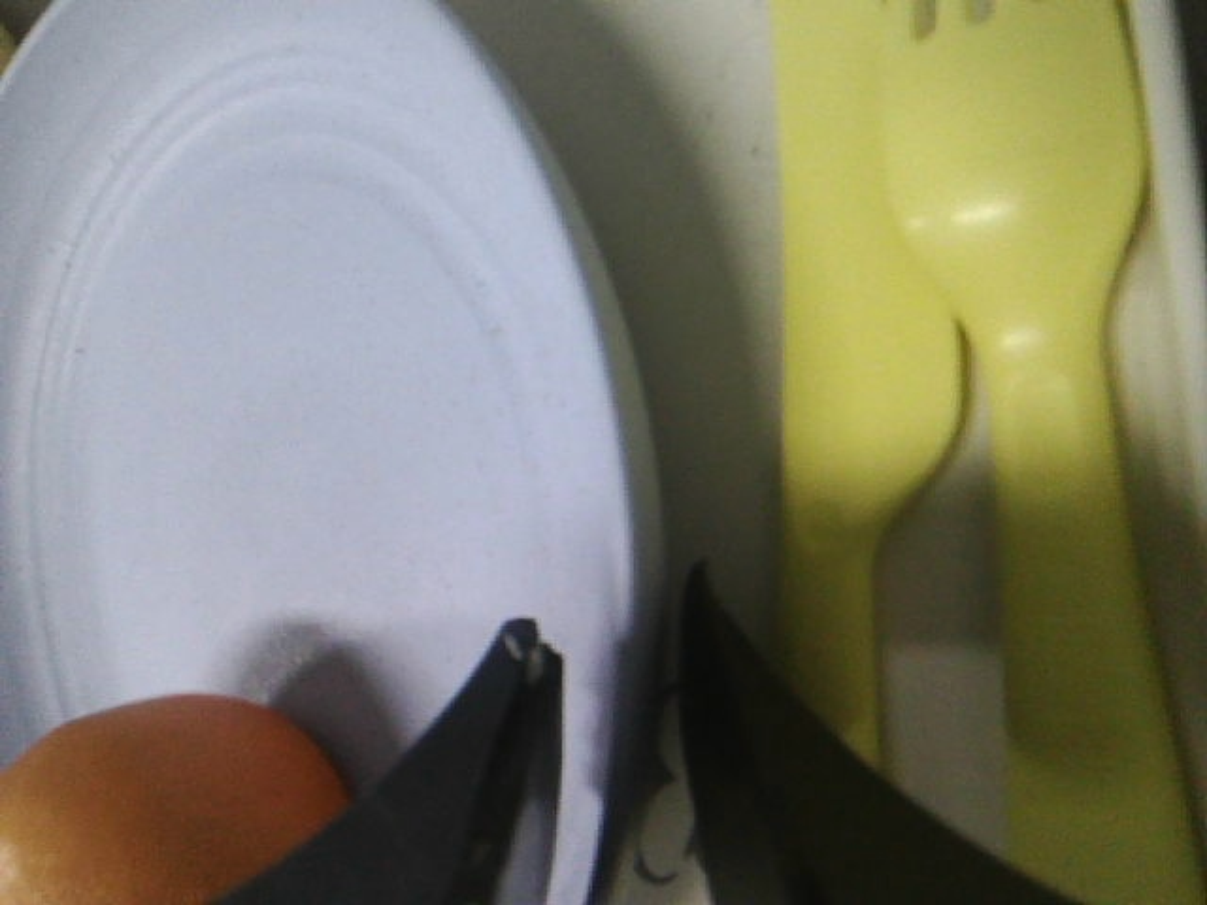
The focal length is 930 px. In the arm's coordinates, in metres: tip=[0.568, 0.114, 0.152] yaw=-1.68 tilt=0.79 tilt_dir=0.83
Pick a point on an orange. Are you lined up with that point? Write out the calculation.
Orange: pixel (153, 802)
Where the gripper would land if lowered vertically: (621, 685)
Gap right in the picture ≈ -0.068 m
Gap up in the picture ≈ -0.020 m
Picture right, in the arm's axes = (cos(yaw), sin(yaw)) = (cos(-1.68), sin(-1.68)) = (-0.109, -0.994)
Picture up, in the arm's axes = (-sin(yaw), cos(yaw)) = (0.994, -0.109)
Move = gap right × picture right + gap up × picture up = -0.068 × (-0.109, -0.994) + (-0.020) × (0.994, -0.109) = (-0.012, 0.070) m
Goal = tip + move = (0.568, 0.114) + (-0.012, 0.070) = (0.556, 0.184) m
Distance to move = √((-0.012)² + 0.070²) = 0.071 m
Lined up (within 0.02 m)? 0.071 ≥ 0.02, so no
